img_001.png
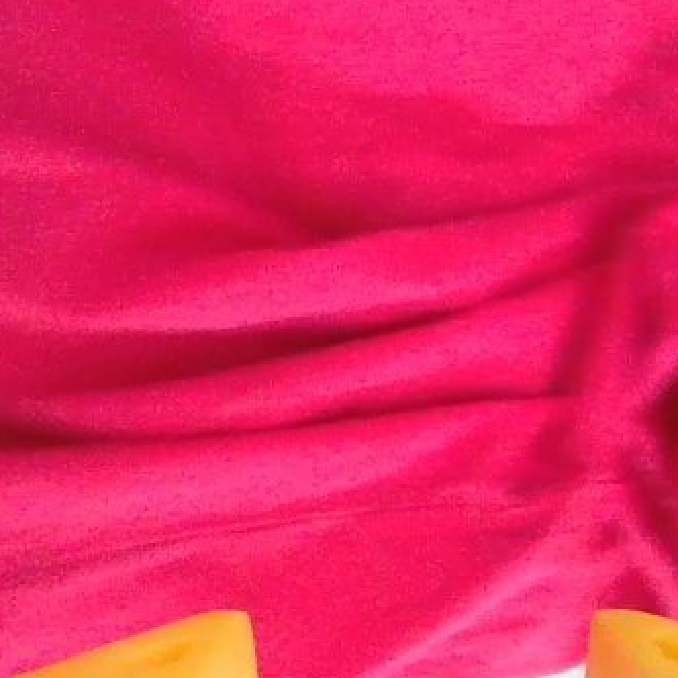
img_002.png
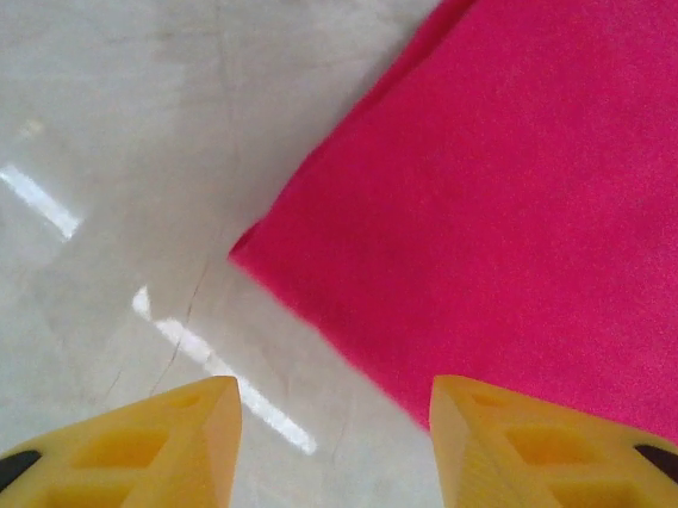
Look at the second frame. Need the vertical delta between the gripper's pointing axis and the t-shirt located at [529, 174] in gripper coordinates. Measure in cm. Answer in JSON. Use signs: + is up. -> {"up_cm": 3.5}
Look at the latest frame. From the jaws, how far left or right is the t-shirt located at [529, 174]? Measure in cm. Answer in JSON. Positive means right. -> {"right_cm": 4.5}
